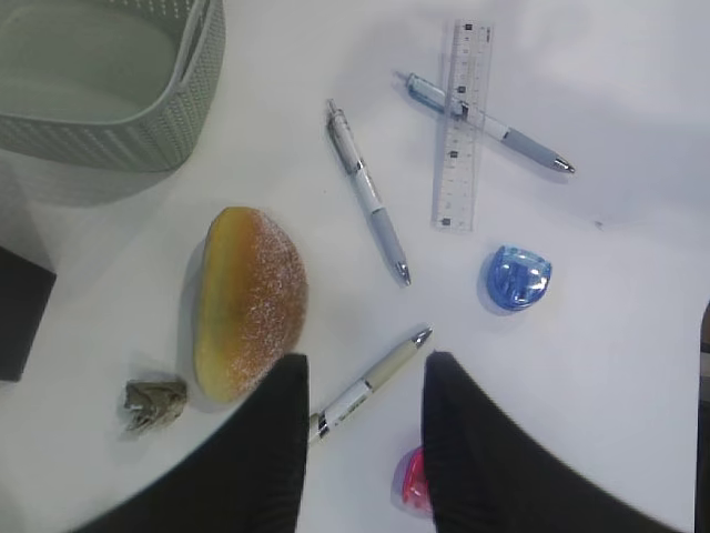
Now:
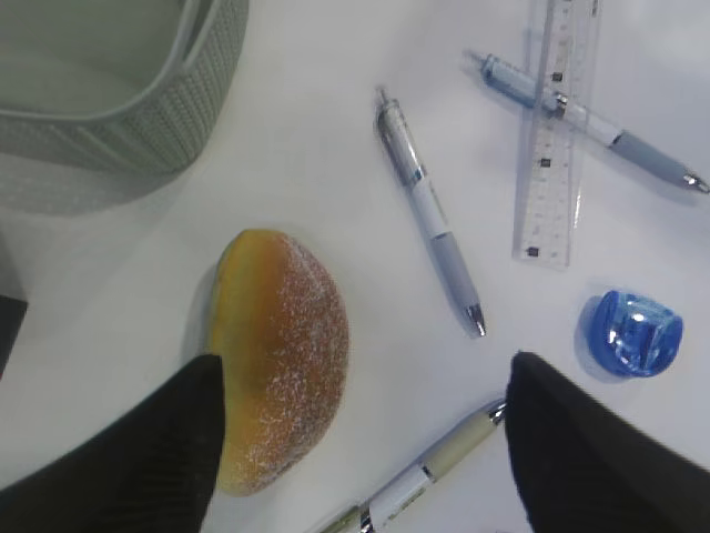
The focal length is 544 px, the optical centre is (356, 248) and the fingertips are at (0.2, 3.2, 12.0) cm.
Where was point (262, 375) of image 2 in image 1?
[243, 306]
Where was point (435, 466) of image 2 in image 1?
[374, 380]
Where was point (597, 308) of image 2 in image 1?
[492, 260]
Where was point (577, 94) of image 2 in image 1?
[476, 102]
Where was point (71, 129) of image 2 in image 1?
[100, 132]
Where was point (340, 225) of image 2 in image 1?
[299, 206]
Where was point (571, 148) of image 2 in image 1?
[473, 142]
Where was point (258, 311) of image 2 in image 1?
[238, 260]
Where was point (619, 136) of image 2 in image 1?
[508, 132]
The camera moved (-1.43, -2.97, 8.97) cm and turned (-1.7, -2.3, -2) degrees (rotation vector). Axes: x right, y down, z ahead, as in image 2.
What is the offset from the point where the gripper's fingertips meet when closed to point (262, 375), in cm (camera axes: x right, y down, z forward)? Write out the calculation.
Same point in image 1: (243, 306)
Lens distortion: small
Without the rotation = (243, 306) rotated by (1.7, 2.3, 2) degrees = (264, 286)
Disparity in y = 286 - 375 = -89 px
Pixels from centre = 286 - 248 = 38 px
Depth = (focal length * move down - pixels from centre * move ahead) / disparity = (544 * (-2.97) - 38 * 8.97) / (-89) = (-1615.68 - 340.86) / (-89) = -1956.54 / (-89) = 22.0 cm
Right of the camera = (x - centre x) * depth / focal length = (262 - 356) * 22.0 / 544 = -3.8 cm
Down from the camera = (y - centre y) * depth / focal length = (375 - 248) * 22.0 / 544 = 5.1 cm
Offset = (right, down, depth) - fingertips = (-3.8, 5.1, 22.0) - (0.2, 3.2, 12.0) = (-4.0, 1.9, 10.0) cm
Between the fingers? no
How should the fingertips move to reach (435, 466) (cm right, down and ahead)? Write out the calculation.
Same point in image 1: (374, 380)
Lens distortion: small
Without the rotation = (374, 380) rotated by (1.7, 2.3, 2) degrees = (391, 364)
Disparity in y = 364 - 466 = -102 px
Pixels from centre = 364 - 248 = 116 px
Depth = (focal length * move down - pixels from centre * move ahead) / disparity = (544 * (-2.97) - 116 * 8.97) / (-102) = (-1615.68 - 1040.52) / (-102) = -2656.2 / (-102) = 26.0 cm
Right of the camera = (x - centre x) * depth / focal length = (435 - 356) * 26.0 / 544 = 3.8 cm
Down from the camera = (y - centre y) * depth / focal length = (466 - 248) * 26.0 / 544 = 10.4 cm
Offset = (right, down, depth) - fingertips = (3.8, 10.4, 26.0) - (0.2, 3.2, 12.0) = (3.6, 7.2, 14.0) cm
Between the fingers? no
